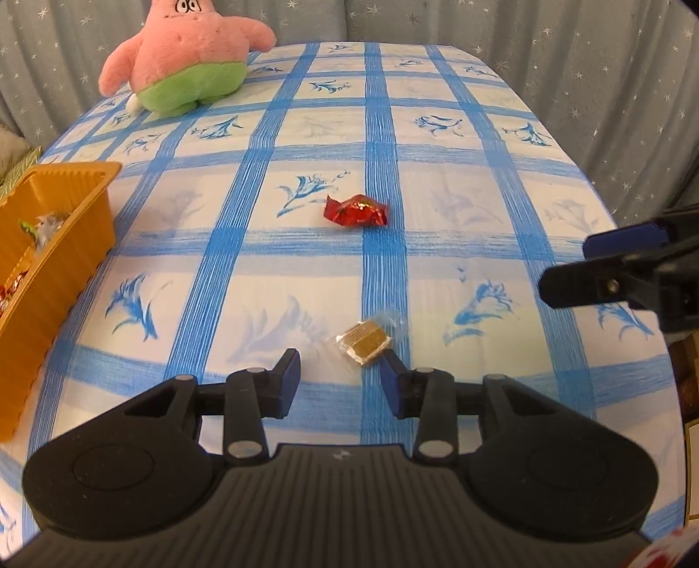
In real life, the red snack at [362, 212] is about 4.4 centimetres long.
